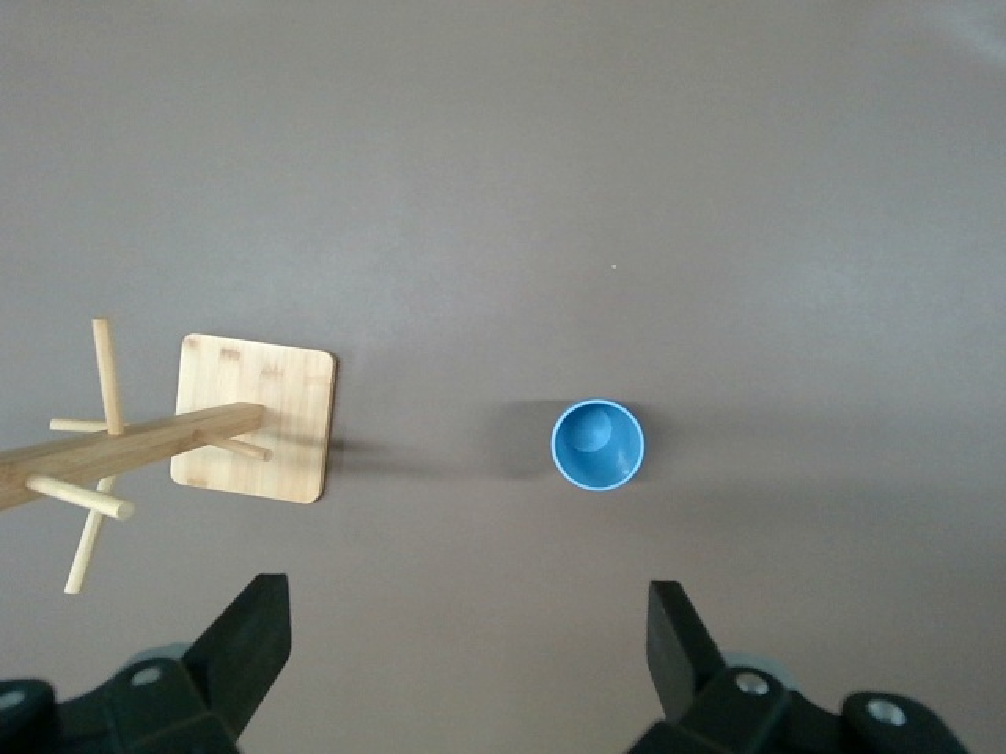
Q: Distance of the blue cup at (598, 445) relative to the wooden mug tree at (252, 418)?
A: Looks like 349 mm.
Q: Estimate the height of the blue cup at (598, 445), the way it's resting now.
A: Its top is 85 mm up.
